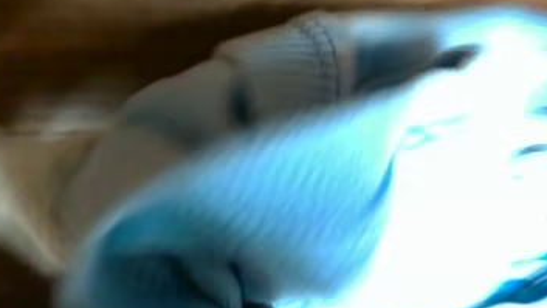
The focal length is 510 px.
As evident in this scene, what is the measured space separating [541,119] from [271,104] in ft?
0.265

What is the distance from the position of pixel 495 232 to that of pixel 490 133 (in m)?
0.043

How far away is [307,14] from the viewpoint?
0.101 m

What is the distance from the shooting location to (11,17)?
84mm

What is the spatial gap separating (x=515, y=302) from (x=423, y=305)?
0.042 meters

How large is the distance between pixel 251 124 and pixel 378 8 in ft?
0.122

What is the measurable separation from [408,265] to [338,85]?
3.09 inches

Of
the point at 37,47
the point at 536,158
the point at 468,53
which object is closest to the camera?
the point at 37,47

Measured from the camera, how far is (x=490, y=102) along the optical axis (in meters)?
0.127

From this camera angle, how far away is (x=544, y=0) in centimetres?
11.7

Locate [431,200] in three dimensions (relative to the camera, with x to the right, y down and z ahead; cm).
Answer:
(4.3, 1.3, 14.2)

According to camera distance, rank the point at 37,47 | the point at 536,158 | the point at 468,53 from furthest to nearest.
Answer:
the point at 536,158 > the point at 468,53 > the point at 37,47

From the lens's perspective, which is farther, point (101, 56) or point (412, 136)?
point (412, 136)

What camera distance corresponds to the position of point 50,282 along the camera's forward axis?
0.123m

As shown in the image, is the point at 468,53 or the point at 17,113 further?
the point at 468,53

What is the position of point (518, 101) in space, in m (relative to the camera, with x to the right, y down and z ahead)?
(0.061, -0.013, 0.130)

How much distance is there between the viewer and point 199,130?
0.094 meters

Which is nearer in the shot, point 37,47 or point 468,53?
point 37,47

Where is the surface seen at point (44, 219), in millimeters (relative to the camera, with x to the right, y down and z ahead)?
(-48, 14, 102)

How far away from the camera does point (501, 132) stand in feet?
0.443

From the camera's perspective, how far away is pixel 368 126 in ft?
0.349

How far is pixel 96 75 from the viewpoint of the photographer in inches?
3.74
